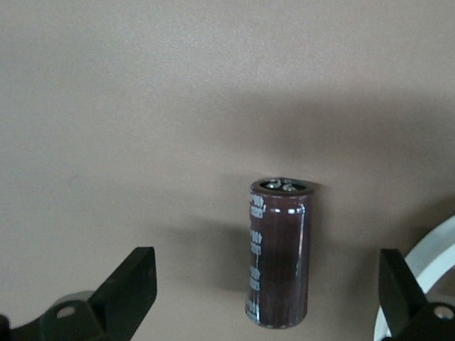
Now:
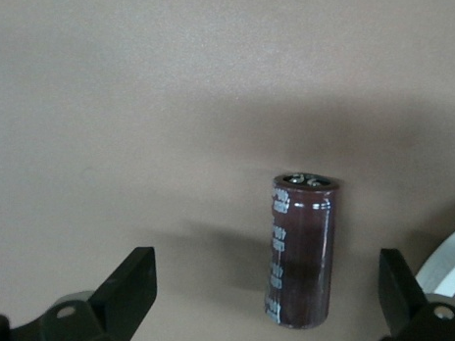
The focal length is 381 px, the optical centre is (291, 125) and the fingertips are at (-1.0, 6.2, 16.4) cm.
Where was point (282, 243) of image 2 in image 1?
[258, 247]
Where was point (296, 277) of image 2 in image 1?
[273, 280]
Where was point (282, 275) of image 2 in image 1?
[260, 278]
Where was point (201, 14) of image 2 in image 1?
[193, 11]
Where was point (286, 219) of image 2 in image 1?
[262, 224]
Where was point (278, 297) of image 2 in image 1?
[256, 298]
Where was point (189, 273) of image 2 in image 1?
[177, 272]
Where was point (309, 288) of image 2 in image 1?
[286, 290]
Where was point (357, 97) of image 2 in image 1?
[345, 92]
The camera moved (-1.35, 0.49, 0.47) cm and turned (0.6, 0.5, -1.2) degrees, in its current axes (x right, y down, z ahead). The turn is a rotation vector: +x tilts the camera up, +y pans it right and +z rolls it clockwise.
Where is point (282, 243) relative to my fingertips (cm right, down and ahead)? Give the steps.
Match in image 1: (258, 247)
Lens distortion: small
With the camera's turn undone = (258, 247) rotated by (-0.6, -0.5, 1.2) degrees = (252, 251)
Parallax in x = 252 - 282 = -30 px
Pixels from centre = 252 - 291 = -39 px
Depth = (focal length * move right - pixels from centre * move ahead) / parallax = (381 * (-1.35) - (-39) * 0.47) / (-30) = (-514.35 - (-18.33)) / (-30) = -496.02 / (-30) = 16.5 cm
Right of the camera = (x - centre x) * depth / focal length = (282 - 291) * 16.5 / 381 = -0.4 cm
Down from the camera = (y - centre y) * depth / focal length = (243 - 125) * 16.5 / 381 = 5.1 cm
Offset = (right, down, depth) - fingertips = (-0.4, 5.1, 16.5) - (-1.0, 6.2, 16.4) = (0.6, -1.1, 0.1) cm
Between the fingers? maybe
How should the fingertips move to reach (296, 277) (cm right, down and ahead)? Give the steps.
Match in image 1: (273, 280)
Lens distortion: small
With the camera's turn undone = (273, 280) rotated by (-0.6, -0.5, 1.2) degrees = (266, 284)
Parallax in x = 266 - 296 = -30 px
Pixels from centre = 266 - 291 = -25 px
Depth = (focal length * move right - pixels from centre * move ahead) / parallax = (381 * (-1.35) - (-25) * 0.47) / (-30) = (-514.35 - (-11.75)) / (-30) = -502.6 / (-30) = 16.8 cm
Right of the camera = (x - centre x) * depth / focal length = (296 - 291) * 16.8 / 381 = 0.2 cm
Down from the camera = (y - centre y) * depth / focal length = (277 - 125) * 16.8 / 381 = 6.7 cm
Offset = (right, down, depth) - fingertips = (0.2, 6.7, 16.8) - (-1.0, 6.2, 16.4) = (1.2, 0.5, 0.4) cm
Between the fingers? yes
